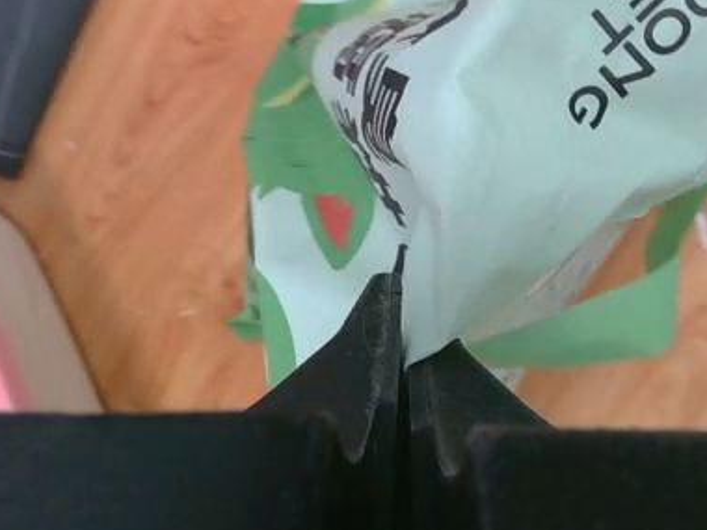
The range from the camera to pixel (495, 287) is 11.0 centimeters.
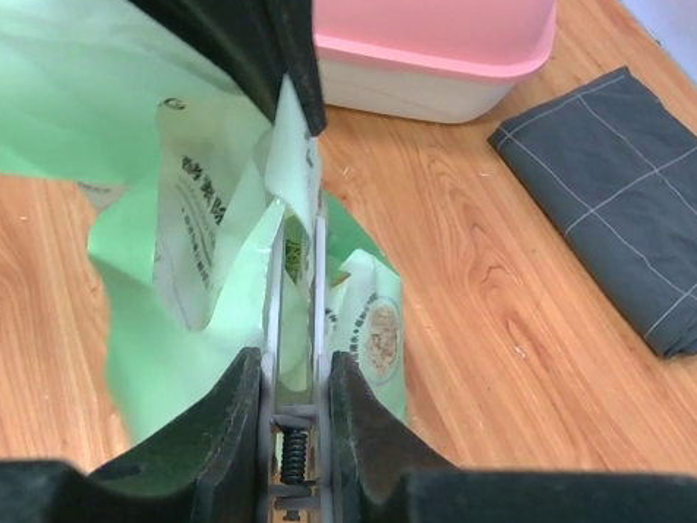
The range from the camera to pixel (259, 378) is 12.2 centimeters.
